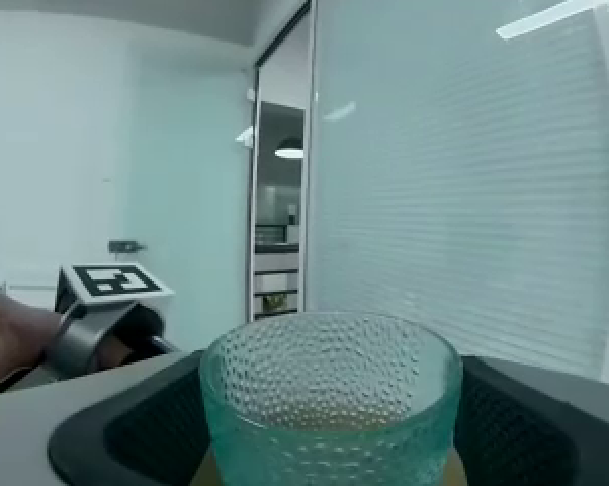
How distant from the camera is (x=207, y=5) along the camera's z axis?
74.71 inches

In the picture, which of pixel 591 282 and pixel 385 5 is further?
pixel 385 5

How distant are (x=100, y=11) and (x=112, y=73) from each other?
0.508 m

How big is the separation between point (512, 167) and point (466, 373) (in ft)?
2.065

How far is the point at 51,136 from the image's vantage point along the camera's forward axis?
63.16 inches

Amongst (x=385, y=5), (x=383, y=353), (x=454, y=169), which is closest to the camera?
(x=383, y=353)

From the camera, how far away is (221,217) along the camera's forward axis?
213.8 centimetres

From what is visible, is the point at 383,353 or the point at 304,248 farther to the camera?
the point at 304,248

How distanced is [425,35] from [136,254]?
199.2cm

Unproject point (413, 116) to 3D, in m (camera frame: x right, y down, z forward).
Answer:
(0.302, -0.349, 0.772)

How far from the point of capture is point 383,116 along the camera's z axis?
2.904ft

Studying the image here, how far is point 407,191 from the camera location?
2.658 feet

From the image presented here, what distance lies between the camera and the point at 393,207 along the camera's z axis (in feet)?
2.842

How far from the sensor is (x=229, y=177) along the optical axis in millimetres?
2133

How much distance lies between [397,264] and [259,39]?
6.367ft

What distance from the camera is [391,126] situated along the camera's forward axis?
0.853 m

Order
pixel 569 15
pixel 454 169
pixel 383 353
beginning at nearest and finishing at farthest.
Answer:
pixel 383 353 < pixel 569 15 < pixel 454 169

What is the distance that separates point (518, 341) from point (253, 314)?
6.467 feet

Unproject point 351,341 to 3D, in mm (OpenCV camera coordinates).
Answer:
(16, 35, 107)

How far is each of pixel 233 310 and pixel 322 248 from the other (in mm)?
1267

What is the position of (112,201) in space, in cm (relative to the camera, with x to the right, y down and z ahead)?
(-123.8, -23.9, 181.3)

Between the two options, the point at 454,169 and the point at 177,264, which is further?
the point at 177,264

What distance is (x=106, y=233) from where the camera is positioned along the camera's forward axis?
71.59 inches
